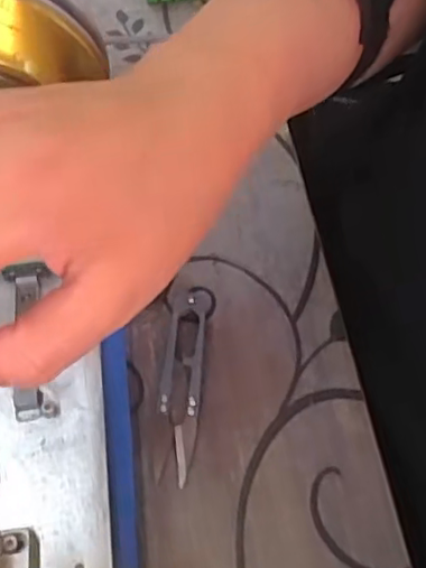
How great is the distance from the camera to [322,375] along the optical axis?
0.372 metres

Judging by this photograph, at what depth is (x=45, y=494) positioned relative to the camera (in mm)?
321

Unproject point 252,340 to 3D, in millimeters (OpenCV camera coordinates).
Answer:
(21, 30, 379)

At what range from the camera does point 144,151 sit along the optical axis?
0.201 metres

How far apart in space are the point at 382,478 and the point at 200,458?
0.091 metres

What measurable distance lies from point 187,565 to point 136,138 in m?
0.216

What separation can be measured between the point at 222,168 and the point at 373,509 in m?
0.203

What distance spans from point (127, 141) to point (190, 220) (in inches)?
1.33

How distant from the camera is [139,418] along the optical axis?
1.165ft

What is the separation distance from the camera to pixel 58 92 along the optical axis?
21.3 cm

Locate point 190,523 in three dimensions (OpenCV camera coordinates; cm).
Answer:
(-1.2, 11.4, 33.4)

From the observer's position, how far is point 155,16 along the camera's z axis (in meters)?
0.500

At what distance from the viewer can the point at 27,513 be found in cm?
31.7

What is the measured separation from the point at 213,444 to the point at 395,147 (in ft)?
0.635

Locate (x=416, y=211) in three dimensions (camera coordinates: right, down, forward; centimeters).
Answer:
(11.2, -4.1, 38.2)

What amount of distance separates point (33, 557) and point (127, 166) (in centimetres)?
19.5

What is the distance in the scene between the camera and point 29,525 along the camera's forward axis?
31.4 cm

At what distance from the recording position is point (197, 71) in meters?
0.231
